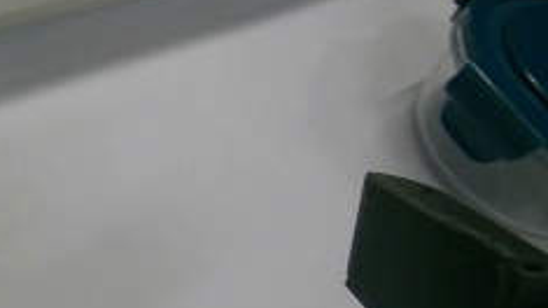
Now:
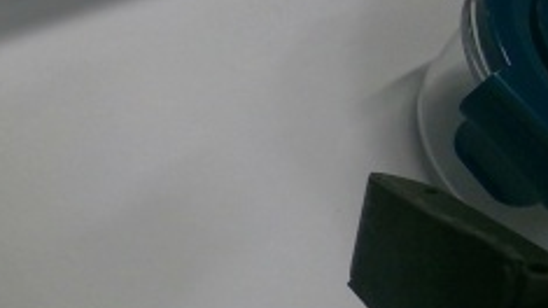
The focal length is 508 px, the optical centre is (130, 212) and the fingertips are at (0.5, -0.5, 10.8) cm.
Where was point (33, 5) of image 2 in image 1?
[43, 67]
